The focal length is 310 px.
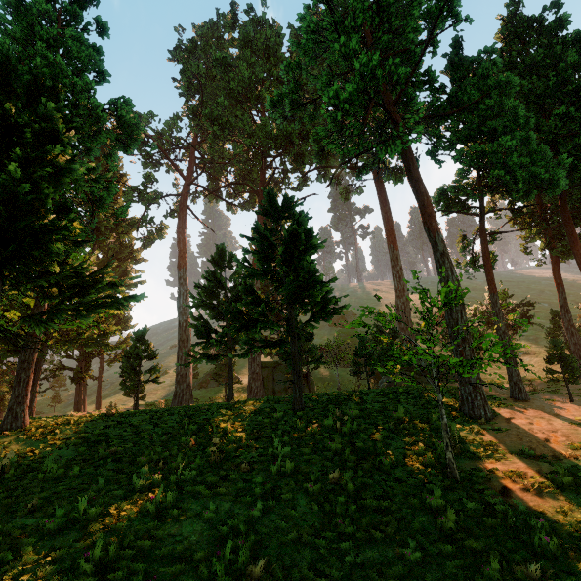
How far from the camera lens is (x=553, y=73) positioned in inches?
829

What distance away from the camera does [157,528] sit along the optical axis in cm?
663

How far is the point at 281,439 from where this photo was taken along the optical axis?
1095 cm

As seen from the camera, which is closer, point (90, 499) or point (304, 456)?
point (90, 499)

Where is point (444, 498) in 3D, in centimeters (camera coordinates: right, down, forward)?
(353, 474, 710)

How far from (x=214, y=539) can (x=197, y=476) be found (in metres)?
2.43

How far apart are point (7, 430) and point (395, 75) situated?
24.1 meters

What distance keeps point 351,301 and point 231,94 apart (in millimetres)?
50315

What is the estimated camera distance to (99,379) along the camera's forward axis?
136 feet

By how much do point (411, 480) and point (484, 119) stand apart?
69.2ft

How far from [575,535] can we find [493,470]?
2769 millimetres

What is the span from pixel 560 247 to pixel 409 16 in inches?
785

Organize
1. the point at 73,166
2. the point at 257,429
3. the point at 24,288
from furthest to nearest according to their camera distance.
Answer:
the point at 257,429, the point at 24,288, the point at 73,166

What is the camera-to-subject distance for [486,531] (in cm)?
623

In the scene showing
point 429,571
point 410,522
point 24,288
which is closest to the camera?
point 429,571

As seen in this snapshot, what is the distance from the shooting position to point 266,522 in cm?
680

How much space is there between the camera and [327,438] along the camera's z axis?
35.6ft

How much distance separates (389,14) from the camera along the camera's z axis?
17.5 metres

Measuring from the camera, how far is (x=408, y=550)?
5696 mm

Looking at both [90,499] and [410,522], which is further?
[90,499]

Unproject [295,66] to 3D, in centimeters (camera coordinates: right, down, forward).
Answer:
(33, -1429, 1981)

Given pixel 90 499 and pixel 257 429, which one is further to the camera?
pixel 257 429

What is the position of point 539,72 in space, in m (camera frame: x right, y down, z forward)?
(17.71, -15.47, 21.61)
